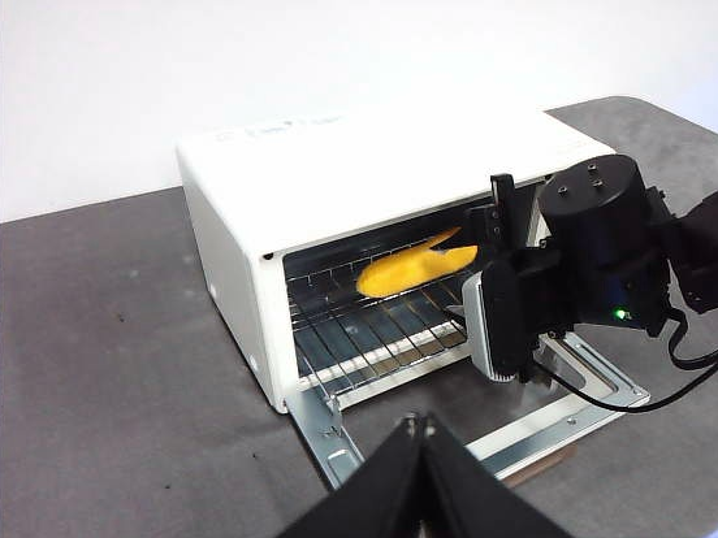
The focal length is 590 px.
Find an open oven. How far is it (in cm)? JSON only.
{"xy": [241, 221], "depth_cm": 43.5}
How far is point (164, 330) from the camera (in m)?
0.632
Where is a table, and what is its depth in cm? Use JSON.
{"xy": [113, 363], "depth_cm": 59.2}
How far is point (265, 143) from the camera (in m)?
0.525
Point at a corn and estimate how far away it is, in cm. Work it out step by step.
Location: (411, 268)
Edges: (408, 249), (422, 284)
Size in the image = √((422 - 408)² + (284 - 249)²) = 38 px
Real size ≈ 3.3 cm
Distance = focal length × real size / size in the image = 590 × 3.3 / 38 = 51.2 cm
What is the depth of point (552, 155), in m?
0.534
